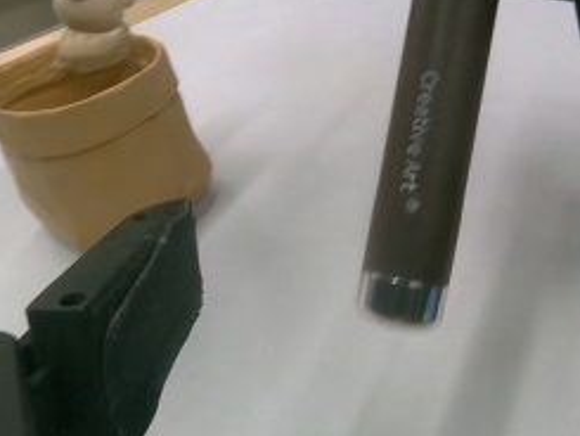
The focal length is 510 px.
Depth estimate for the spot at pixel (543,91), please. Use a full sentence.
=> The distance from the camera to the spot at pixel (543,91) is 33.0 cm.
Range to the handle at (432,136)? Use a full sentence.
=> From the look of it, the handle at (432,136) is 9.9 cm from the camera.
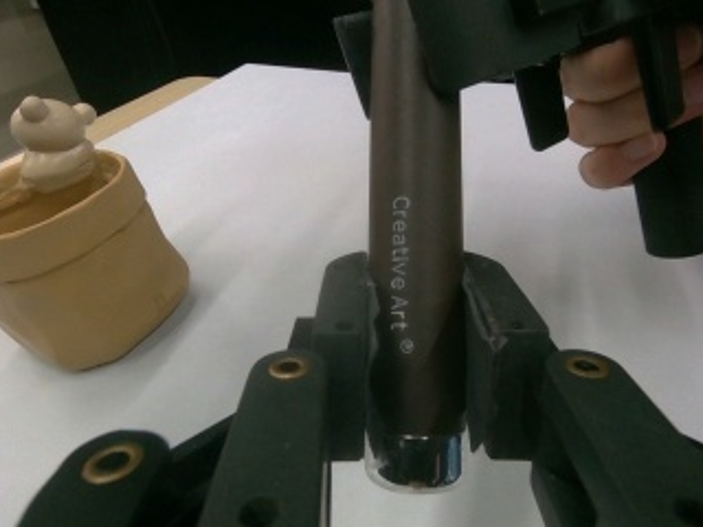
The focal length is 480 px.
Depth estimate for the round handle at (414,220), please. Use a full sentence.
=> The distance from the camera to the round handle at (414,220) is 8.1 cm.
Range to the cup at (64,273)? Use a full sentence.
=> From the look of it, the cup at (64,273) is 18.6 cm from the camera.
